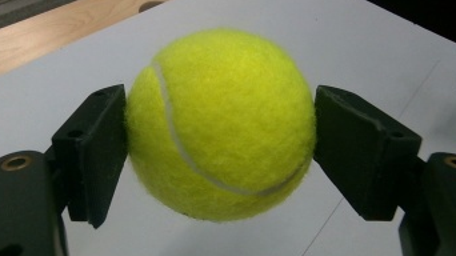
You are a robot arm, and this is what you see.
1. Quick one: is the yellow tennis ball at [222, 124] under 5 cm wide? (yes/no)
No.
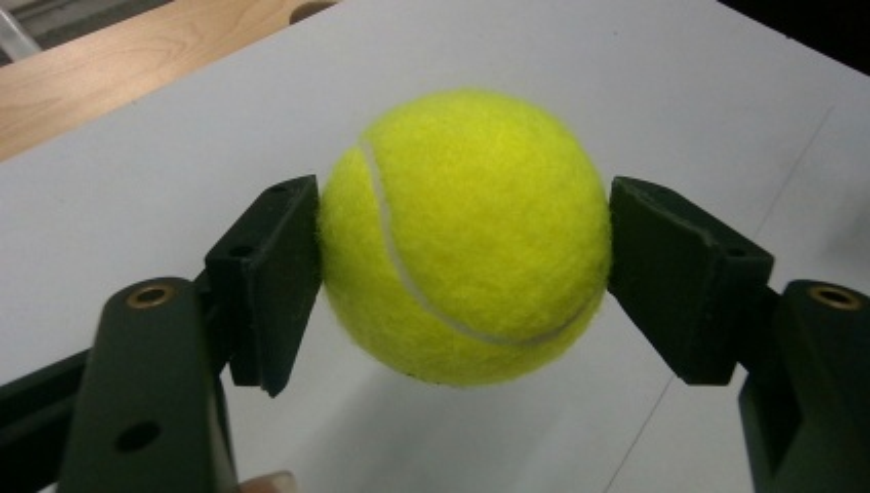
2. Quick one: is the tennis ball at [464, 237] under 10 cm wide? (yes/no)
Yes.
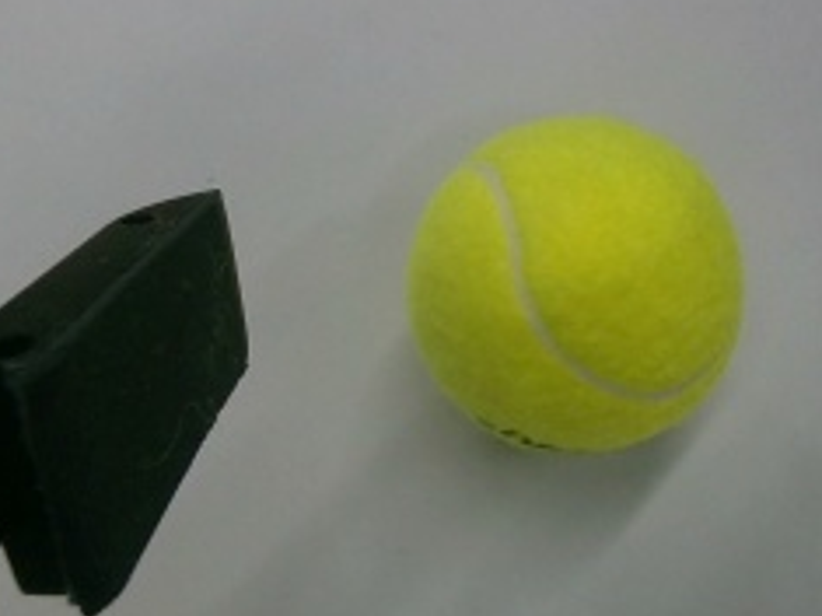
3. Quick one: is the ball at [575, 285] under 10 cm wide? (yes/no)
Yes.
